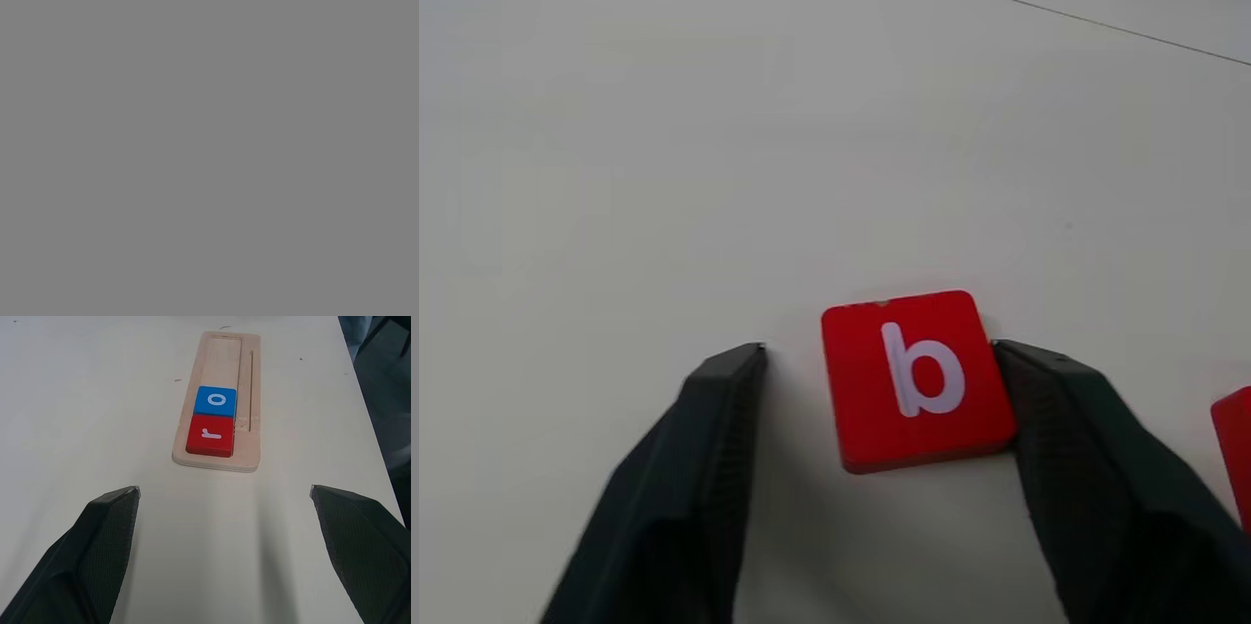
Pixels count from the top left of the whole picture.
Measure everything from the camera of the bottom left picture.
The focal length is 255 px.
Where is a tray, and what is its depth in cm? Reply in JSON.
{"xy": [222, 358], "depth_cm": 24.1}
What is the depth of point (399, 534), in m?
0.065
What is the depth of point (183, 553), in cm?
14.1
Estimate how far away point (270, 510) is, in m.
0.157
